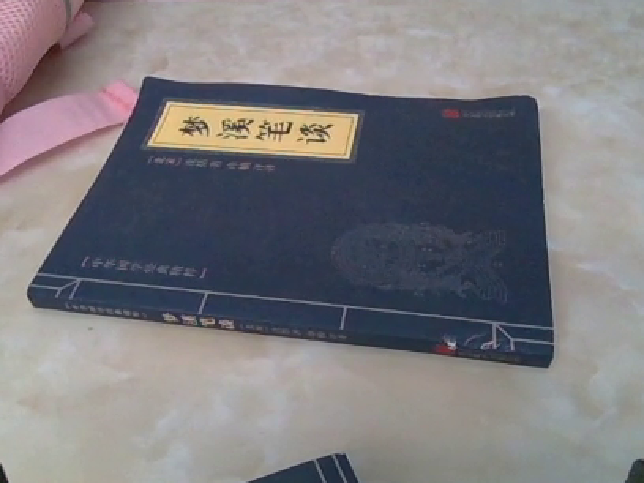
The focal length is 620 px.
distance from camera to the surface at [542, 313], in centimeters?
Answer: 20.3 cm
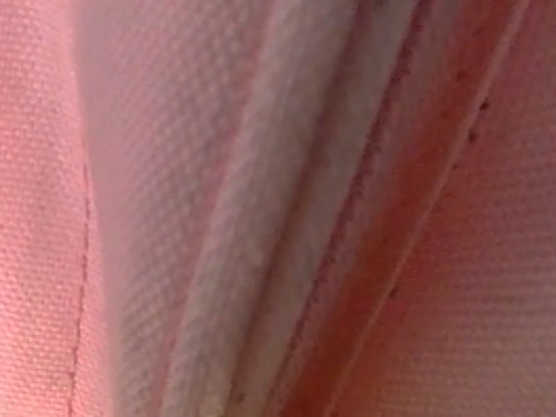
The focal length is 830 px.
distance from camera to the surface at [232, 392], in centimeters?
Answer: 7.2 cm
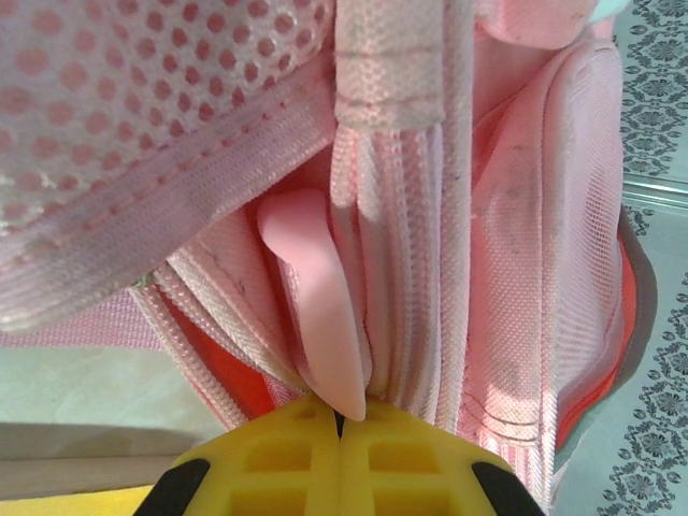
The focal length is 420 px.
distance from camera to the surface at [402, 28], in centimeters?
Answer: 6.5 cm
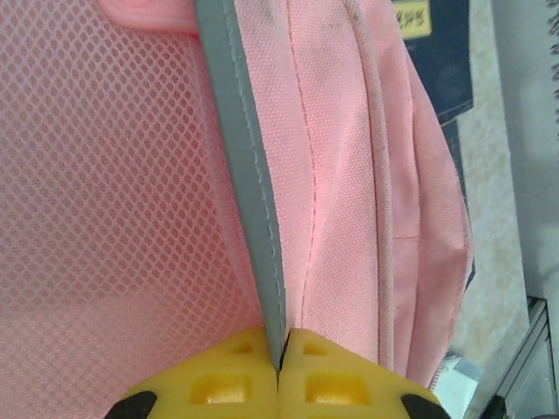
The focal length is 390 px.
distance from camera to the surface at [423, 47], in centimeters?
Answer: 36.6 cm
